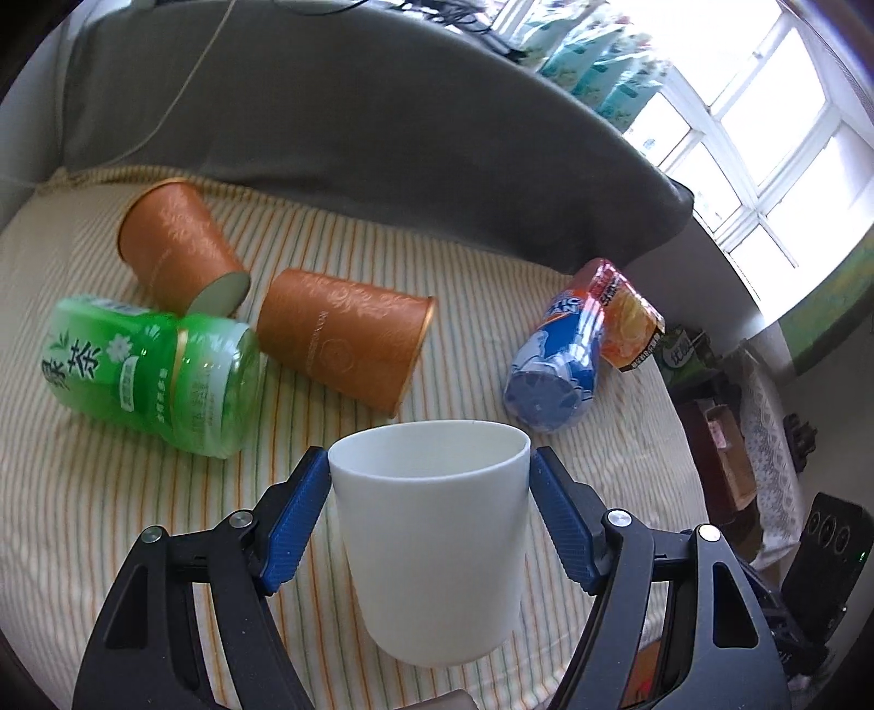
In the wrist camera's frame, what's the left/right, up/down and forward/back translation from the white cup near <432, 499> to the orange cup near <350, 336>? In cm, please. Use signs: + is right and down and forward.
(-3.9, -5.0, 7.0)
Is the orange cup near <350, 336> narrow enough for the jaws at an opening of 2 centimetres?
no
